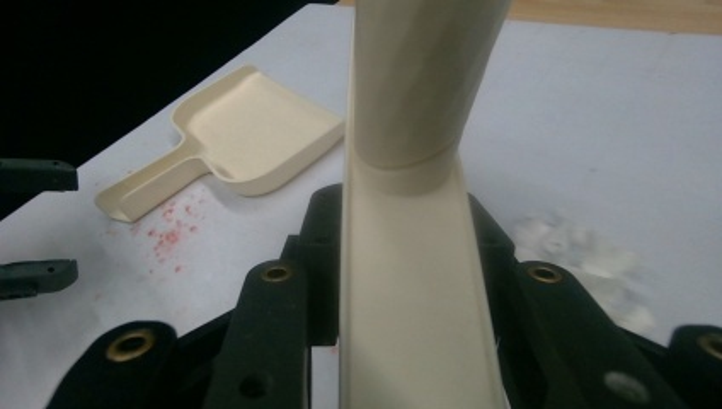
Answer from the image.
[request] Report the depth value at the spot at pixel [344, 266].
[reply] Around 7.6 centimeters
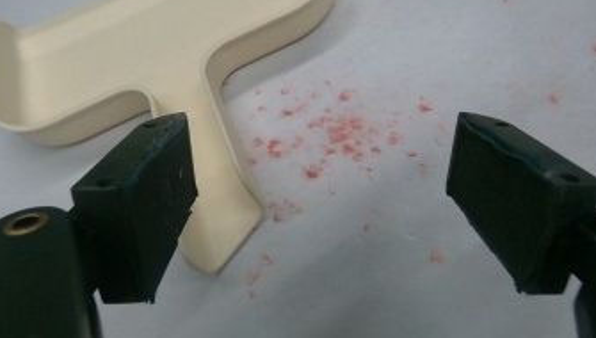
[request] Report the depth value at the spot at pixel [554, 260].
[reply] Around 7.4 centimeters
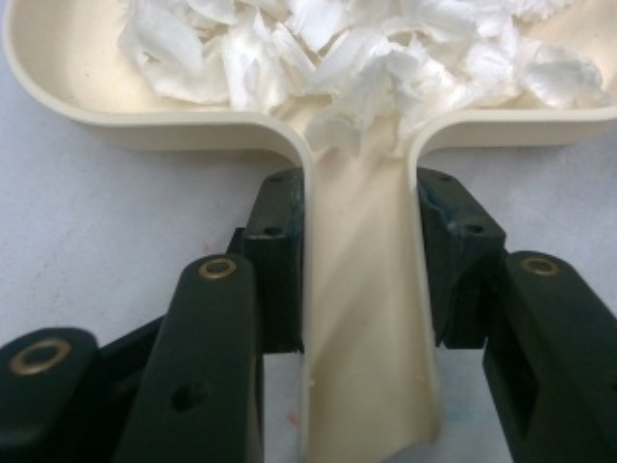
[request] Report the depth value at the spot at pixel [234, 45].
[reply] Around 10.3 centimeters
